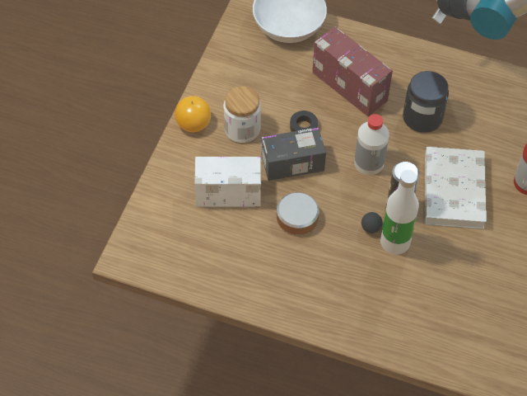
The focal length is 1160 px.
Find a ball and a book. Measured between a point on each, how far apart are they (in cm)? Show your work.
Ball: pixel (371, 223), depth ≈ 230.3 cm
Book: pixel (454, 187), depth ≈ 236.6 cm
Difference across the image ≈ 18.9 cm
Depth difference = 236.6 - 230.3 = 6.3 cm
Total distance = sqrt(difference across the image^2 + depth difference^2) = sqrt(18.9^2 + 6.3^2) = 19.9 cm
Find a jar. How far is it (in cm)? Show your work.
Location: (242, 115)
Opposite edges: (242, 87), (242, 142)
Size in the image = 142 - 87 = 55 px
Real size ≈ 11.8 cm
Depth = focal length * real size / size in the image = 1160 * 11.8 / 55 = 248.9 cm
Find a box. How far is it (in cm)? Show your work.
Location: (352, 71)
Opposite edges: (314, 41), (387, 99)
Size in the image = sqrt((387 - 314)^2 + (99 - 41)^2) = 93 px
Real size ≈ 20.1 cm
Depth = focal length * real size / size in the image = 1160 * 20.1 / 93 = 250.7 cm
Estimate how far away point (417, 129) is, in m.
2.463
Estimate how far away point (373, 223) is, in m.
2.303
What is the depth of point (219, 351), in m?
2.867
